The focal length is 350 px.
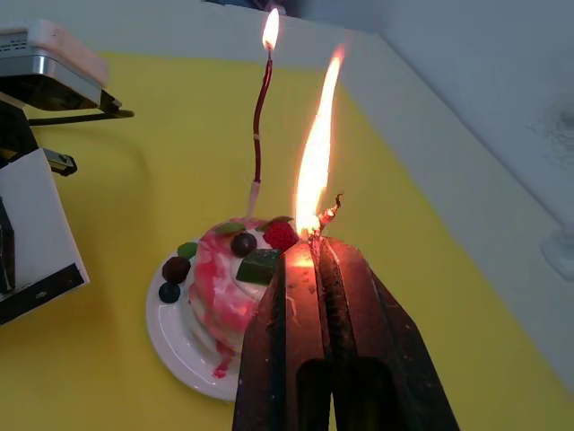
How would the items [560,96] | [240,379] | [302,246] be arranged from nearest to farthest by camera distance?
[240,379], [302,246], [560,96]

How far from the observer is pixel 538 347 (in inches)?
13.59

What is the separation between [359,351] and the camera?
61mm

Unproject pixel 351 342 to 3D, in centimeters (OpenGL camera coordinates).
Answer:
(1.2, -2.3, -6.3)

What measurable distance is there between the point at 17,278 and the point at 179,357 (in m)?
0.096

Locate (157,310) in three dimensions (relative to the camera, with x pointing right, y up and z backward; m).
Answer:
(-0.081, -0.061, -0.222)

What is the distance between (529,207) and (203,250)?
0.521m

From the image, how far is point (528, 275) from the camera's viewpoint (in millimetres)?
415

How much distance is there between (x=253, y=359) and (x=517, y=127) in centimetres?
66.7

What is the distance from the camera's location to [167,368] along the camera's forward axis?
22.5 centimetres

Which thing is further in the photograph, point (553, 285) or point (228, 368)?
point (553, 285)

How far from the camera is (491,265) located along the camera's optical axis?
1.316 feet

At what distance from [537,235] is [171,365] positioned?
49.5cm

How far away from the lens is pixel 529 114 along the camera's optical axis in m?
0.559

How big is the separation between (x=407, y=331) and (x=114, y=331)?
216mm

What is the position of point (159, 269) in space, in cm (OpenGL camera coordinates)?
(-8.5, -3.8, -23.6)

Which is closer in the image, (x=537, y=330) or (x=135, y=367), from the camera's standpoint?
(x=135, y=367)

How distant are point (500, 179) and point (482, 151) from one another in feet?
0.215

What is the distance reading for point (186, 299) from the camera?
0.220 meters

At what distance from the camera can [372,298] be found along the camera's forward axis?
0.234 feet

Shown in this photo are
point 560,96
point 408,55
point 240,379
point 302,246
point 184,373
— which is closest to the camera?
point 240,379

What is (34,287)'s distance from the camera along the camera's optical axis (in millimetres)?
162
